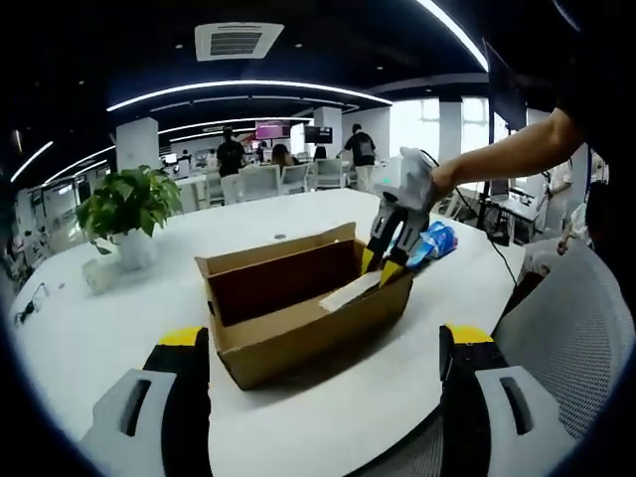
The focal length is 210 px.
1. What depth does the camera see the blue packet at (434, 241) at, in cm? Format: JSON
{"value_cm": 51.1}
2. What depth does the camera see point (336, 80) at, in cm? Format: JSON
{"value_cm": 409.7}
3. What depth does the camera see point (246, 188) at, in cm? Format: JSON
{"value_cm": 217.4}
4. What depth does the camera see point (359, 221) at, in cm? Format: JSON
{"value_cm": 78.2}
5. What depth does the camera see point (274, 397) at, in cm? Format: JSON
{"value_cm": 19.5}
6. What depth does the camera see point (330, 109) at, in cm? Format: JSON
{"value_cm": 602.5}
